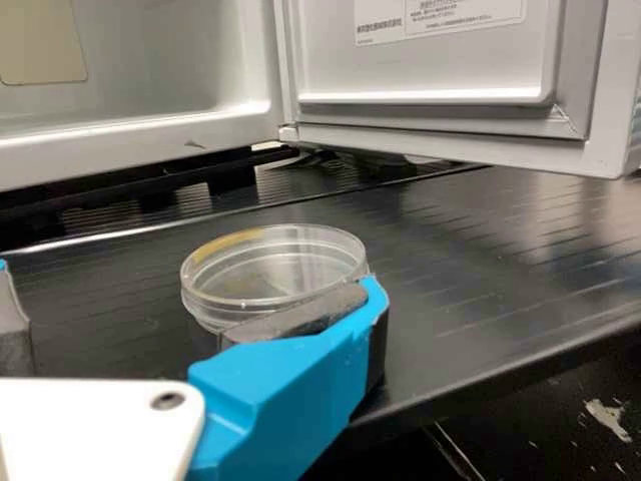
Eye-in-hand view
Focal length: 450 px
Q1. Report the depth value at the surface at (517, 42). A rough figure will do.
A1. 27 centimeters

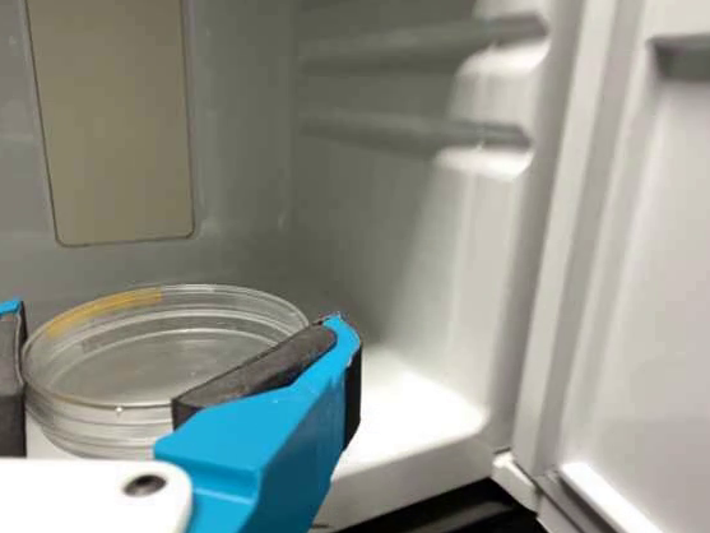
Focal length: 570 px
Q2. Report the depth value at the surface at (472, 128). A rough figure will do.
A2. 29 centimeters

